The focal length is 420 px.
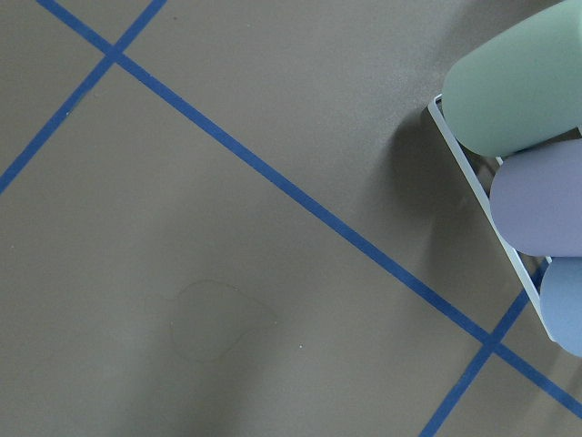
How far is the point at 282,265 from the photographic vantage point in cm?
34.2

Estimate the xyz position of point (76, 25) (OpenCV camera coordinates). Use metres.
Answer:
(-0.182, -0.162, 0.355)

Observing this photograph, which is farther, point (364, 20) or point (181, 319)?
point (364, 20)

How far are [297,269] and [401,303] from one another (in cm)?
8.9

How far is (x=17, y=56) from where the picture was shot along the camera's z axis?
1.154 ft

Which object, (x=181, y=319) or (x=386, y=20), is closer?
(x=181, y=319)

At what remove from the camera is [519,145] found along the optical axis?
27.4 cm

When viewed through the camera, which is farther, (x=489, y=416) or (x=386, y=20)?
(x=386, y=20)

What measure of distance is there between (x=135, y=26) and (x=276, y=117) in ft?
0.47

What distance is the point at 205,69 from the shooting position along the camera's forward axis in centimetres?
35.4

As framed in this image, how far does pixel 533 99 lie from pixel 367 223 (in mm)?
149

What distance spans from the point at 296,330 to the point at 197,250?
103 mm

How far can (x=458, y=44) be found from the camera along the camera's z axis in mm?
360

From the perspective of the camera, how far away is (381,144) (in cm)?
35.2

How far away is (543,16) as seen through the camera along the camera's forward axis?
0.23 m

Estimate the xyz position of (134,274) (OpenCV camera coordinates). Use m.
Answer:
(-0.127, 0.046, 0.340)

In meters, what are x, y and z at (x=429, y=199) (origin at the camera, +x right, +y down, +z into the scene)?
(0.115, -0.014, 0.349)

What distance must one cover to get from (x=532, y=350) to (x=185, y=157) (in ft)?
1.07

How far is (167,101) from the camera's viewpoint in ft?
1.15

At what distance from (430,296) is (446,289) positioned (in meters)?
0.01

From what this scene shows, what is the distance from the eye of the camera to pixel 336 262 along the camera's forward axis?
1.127 feet
